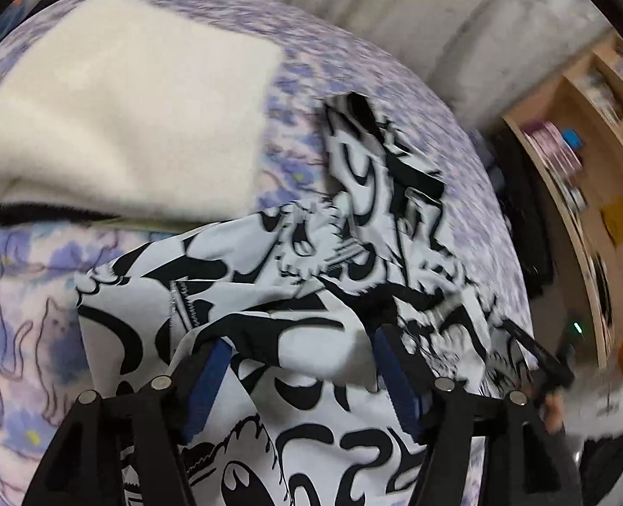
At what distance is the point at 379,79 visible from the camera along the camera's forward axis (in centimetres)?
62.8

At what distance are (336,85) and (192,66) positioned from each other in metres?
0.364

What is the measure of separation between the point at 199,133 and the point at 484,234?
672 mm

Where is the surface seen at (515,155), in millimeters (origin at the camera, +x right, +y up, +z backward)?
(951, 461, -937)

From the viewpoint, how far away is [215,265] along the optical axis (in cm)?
18.5

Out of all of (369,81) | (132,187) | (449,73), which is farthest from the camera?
(449,73)

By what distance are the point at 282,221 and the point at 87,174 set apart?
0.160 m

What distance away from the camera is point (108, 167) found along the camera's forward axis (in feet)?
0.455

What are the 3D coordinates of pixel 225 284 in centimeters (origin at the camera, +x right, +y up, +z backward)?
(-6.0, -2.2, -18.3)

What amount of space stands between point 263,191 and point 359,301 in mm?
149

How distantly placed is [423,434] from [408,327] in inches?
9.26

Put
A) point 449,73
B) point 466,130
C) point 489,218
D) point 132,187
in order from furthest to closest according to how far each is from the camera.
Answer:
point 466,130, point 449,73, point 489,218, point 132,187

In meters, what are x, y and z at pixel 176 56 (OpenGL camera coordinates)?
(-0.113, 0.170, -0.166)

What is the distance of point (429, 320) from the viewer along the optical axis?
30.0 centimetres

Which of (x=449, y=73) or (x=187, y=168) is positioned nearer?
(x=187, y=168)

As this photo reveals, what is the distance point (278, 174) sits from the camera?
0.981 ft

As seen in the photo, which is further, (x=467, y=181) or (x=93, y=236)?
(x=467, y=181)

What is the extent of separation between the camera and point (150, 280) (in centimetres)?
15.4

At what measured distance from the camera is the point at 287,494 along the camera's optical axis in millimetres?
148

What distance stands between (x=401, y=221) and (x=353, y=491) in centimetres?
34.1

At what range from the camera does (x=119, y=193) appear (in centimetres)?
14.7

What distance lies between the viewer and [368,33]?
86.3 centimetres

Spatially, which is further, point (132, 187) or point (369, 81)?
point (369, 81)
